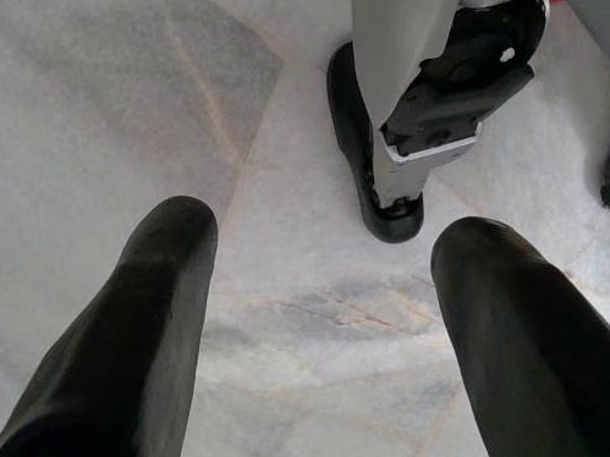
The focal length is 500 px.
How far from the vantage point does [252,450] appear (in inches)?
24.37

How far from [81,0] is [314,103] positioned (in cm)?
25.2

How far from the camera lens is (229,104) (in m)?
0.502

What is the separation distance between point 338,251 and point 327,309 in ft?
0.232

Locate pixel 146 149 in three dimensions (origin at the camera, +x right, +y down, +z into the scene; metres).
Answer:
(-0.167, -0.082, 0.514)

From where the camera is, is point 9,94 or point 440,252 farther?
point 9,94

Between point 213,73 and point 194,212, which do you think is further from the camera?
point 213,73

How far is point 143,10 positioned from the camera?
0.475 meters

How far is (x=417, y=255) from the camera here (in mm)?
552

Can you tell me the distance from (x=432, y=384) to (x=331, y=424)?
131 millimetres

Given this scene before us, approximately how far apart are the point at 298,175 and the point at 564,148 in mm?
281

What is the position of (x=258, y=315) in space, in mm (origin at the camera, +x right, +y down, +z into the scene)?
(-53, 100, 568)

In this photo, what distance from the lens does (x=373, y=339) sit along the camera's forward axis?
57.8 centimetres

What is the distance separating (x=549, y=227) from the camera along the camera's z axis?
21.56 inches

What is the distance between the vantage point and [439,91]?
251mm

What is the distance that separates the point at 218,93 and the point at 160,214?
430 millimetres

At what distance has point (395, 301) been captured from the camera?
56.6 cm

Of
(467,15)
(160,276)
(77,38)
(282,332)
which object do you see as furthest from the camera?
(282,332)

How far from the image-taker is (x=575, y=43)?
48.8cm

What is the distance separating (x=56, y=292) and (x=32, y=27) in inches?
11.27

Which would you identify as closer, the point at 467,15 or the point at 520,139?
the point at 467,15

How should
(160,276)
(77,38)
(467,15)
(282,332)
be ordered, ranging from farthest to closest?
(282,332), (77,38), (467,15), (160,276)

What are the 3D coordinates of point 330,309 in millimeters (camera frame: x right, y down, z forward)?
(29, 93, 567)
